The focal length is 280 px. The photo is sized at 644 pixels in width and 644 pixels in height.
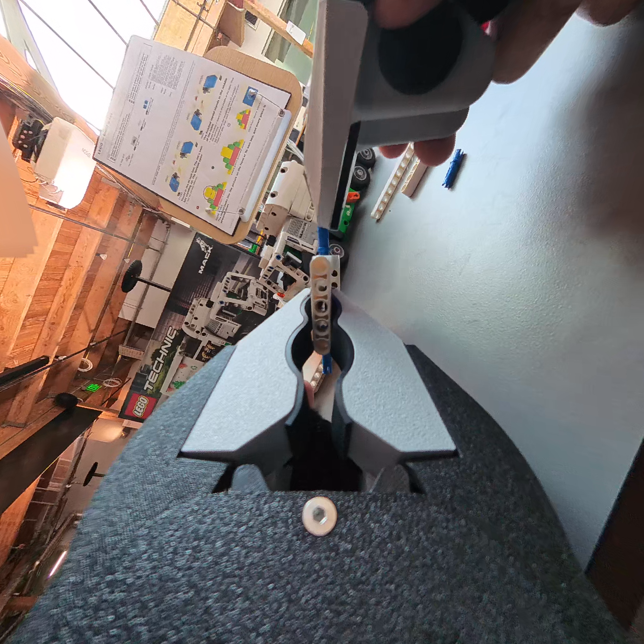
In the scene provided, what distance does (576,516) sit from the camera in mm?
71

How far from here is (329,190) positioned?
10.8 centimetres

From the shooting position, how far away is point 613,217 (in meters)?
0.088

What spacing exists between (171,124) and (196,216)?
20.2 cm

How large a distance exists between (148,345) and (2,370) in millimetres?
5364

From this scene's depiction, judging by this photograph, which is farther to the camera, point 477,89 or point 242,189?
point 242,189

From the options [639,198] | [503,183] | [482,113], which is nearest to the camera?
[639,198]

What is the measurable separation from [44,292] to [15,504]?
12.207ft

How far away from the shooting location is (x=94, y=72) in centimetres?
472.8

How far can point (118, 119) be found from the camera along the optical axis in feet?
2.122

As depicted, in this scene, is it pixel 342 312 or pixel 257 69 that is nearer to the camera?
pixel 342 312

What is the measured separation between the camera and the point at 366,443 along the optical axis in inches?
2.69

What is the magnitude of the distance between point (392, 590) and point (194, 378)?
6.8 centimetres

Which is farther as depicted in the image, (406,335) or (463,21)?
(406,335)

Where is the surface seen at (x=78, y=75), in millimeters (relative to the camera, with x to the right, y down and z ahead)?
(-3914, -3963, 4535)

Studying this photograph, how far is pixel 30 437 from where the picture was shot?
4.856m

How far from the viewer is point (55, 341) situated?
16.333 ft

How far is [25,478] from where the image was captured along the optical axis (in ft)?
13.674

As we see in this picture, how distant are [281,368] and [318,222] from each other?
64 millimetres

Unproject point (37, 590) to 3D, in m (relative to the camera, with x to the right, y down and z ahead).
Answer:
(-4.982, 4.702, 4.942)

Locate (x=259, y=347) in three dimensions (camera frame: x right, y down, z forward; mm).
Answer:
(-22, 9, 96)

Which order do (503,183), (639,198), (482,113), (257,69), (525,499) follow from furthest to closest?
1. (257,69)
2. (482,113)
3. (503,183)
4. (639,198)
5. (525,499)

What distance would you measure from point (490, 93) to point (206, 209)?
0.550 metres
